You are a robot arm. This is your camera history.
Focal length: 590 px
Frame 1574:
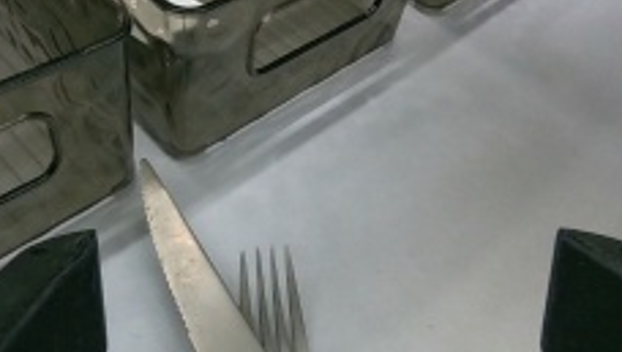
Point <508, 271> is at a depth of 9.8 in.
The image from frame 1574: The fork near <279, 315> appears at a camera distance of 8.5 in.
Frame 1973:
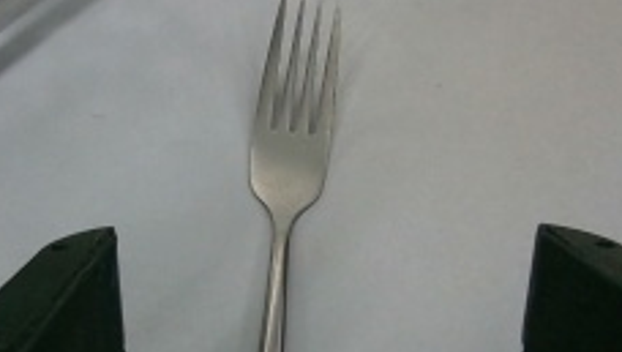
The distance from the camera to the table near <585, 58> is 8.4 in.
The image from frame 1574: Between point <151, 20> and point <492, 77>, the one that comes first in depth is point <151, 20>.
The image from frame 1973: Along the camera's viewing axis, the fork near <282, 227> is 6.9 in out.
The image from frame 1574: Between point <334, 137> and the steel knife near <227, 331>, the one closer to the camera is the steel knife near <227, 331>.
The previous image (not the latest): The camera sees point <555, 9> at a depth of 14.9 in.
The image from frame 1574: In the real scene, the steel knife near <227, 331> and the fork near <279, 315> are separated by 1.1 in, point to point.
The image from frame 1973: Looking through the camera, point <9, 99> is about 7.0 in away.
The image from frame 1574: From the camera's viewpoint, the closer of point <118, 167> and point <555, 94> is point <118, 167>.
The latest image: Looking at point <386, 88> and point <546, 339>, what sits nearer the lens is point <546, 339>.
